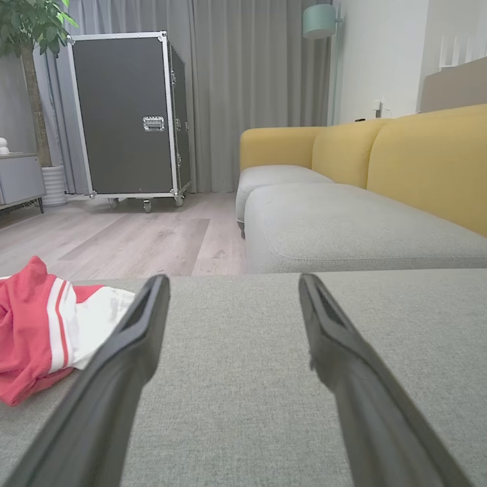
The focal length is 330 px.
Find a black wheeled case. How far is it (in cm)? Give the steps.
Pixel: (130, 114)
Edges: (124, 33), (136, 198)
Span in the image = √((136 − 124)² + (198 − 33)²) = 165 px
Actual span ≈ 116.9 cm
Distance = focal length × actual span ÷ span in the image = 330 × 116.9 ÷ 165 = 233.8 cm
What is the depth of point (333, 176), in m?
2.18
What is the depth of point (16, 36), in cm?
263.0
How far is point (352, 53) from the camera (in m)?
2.73
